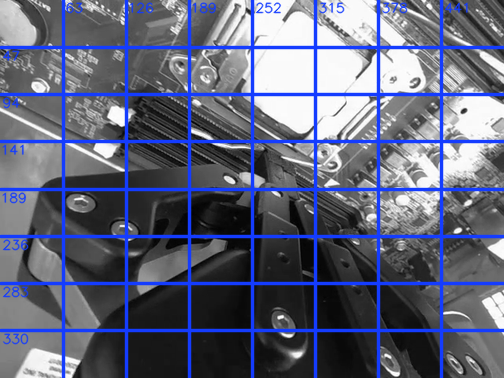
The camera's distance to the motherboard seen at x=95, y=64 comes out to 14 centimeters.
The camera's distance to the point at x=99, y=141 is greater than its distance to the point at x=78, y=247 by 8 centimeters.
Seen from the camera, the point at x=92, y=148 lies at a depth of 17 centimeters.
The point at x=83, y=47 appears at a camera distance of 14 centimeters.
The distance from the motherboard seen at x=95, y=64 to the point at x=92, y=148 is 5 centimeters.
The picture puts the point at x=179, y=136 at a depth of 16 centimeters.
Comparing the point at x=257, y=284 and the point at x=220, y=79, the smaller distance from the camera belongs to the point at x=257, y=284.
